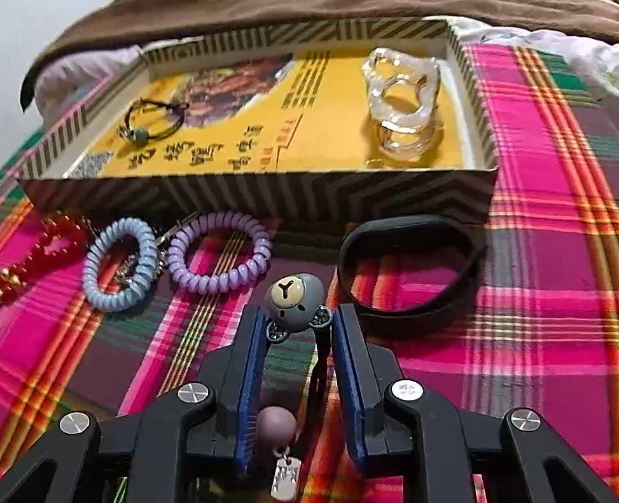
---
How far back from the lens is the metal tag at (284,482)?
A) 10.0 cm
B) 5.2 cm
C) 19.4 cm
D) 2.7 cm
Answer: A
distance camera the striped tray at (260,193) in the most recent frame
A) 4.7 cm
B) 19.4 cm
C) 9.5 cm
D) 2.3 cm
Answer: B
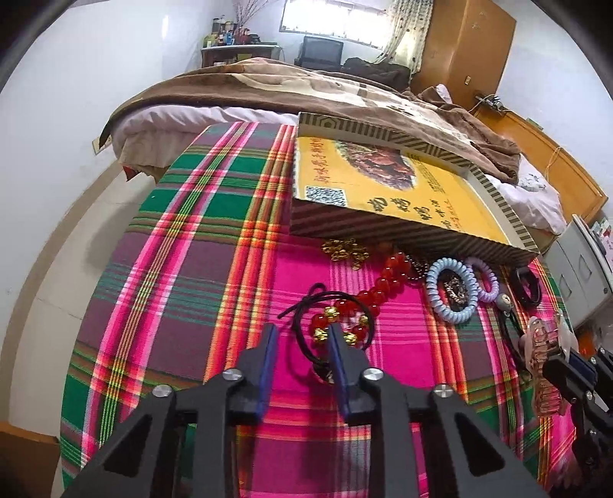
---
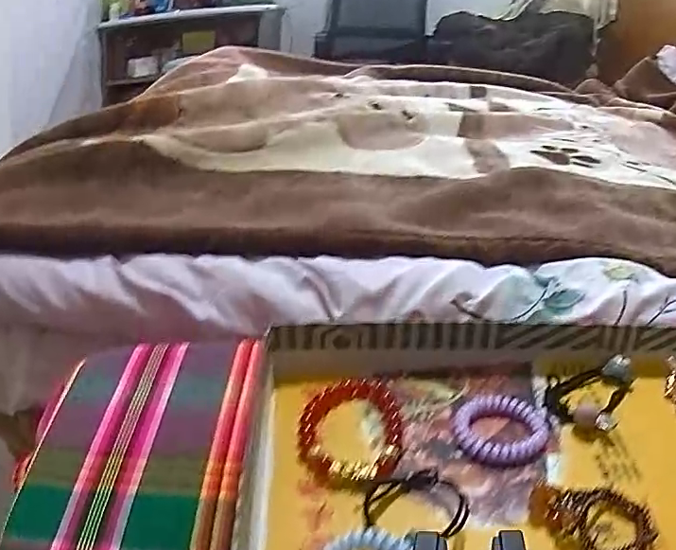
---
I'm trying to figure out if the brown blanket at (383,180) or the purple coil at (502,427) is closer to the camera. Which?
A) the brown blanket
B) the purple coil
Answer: B
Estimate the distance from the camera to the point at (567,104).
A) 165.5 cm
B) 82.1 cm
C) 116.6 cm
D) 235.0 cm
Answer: A
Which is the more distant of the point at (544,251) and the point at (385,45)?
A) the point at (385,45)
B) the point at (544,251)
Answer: A
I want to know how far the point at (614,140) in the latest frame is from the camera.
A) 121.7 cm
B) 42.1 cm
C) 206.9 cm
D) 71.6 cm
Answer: A
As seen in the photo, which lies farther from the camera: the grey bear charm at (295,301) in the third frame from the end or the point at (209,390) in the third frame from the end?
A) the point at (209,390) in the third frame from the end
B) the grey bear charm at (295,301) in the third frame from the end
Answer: B
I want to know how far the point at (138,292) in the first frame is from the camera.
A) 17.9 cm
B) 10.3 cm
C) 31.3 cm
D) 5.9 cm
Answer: A
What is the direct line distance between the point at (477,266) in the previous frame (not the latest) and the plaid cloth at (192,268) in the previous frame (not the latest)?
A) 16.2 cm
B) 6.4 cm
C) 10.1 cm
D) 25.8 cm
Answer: D
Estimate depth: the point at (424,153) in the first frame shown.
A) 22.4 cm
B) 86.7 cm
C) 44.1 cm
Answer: A
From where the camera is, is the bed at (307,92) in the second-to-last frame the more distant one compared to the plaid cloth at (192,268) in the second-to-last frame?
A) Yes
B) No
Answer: A
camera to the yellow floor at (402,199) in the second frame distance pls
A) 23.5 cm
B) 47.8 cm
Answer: A
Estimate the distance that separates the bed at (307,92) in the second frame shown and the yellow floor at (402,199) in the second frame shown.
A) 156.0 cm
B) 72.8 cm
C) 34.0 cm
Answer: B
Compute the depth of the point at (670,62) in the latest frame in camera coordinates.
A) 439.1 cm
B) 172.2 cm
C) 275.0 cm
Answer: B
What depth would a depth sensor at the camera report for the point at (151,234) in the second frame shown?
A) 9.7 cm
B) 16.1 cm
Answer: B
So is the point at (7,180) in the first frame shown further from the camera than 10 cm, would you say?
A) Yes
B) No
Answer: A
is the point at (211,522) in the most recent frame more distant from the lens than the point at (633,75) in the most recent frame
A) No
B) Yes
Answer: A
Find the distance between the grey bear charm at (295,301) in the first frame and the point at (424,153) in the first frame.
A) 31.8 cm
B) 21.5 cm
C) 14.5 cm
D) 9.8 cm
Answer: C
